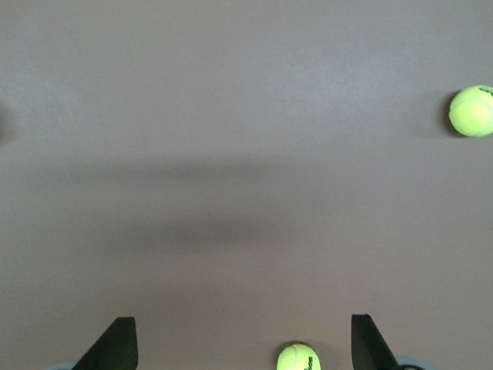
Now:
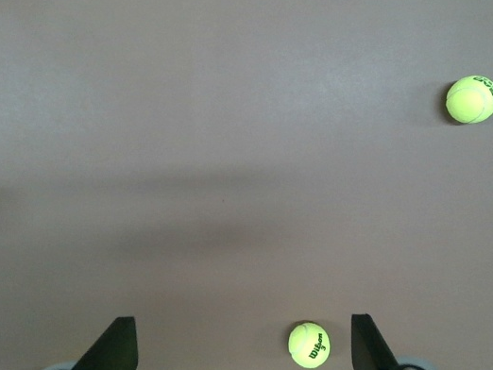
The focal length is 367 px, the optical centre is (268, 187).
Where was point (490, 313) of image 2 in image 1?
[492, 337]
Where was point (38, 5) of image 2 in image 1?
[11, 1]
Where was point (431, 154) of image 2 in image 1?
[432, 168]
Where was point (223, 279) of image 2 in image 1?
[208, 297]
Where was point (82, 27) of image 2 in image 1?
[59, 26]
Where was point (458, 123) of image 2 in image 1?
[462, 136]
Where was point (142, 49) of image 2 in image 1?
[123, 51]
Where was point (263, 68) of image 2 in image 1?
[254, 73]
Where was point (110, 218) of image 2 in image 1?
[90, 230]
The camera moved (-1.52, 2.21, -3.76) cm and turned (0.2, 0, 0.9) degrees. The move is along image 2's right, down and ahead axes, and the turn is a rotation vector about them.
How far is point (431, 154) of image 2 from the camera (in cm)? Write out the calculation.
Same point in image 1: (432, 168)
Lens distortion: small
Without the rotation = (432, 168) rotated by (-0.2, 0, -0.9) degrees = (432, 167)
Shift in y = 167 - 154 = 13 px
Pixels from centre = 167 - 187 = -20 px
Depth = (focal length × move down - pixels from centre × move ahead) / shift = (367 × 2.21 - (-20) × (-3.76)) / 13 = (811.07 - 75.2) / 13 = 735.87 / 13 = 56.6 cm
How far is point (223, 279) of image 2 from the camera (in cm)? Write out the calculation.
Same point in image 1: (208, 297)
Lens distortion: small
Without the rotation = (208, 297) rotated by (-0.2, 0, -0.9) degrees = (210, 299)
Shift in y = 299 - 279 = 20 px
Pixels from centre = 299 - 187 = 112 px
Depth = (focal length × move down - pixels from centre × move ahead) / shift = (367 × 2.21 - 112 × (-3.76)) / 20 = (811.07 - (-421.12)) / 20 = 1232.19 / 20 = 61.6 cm
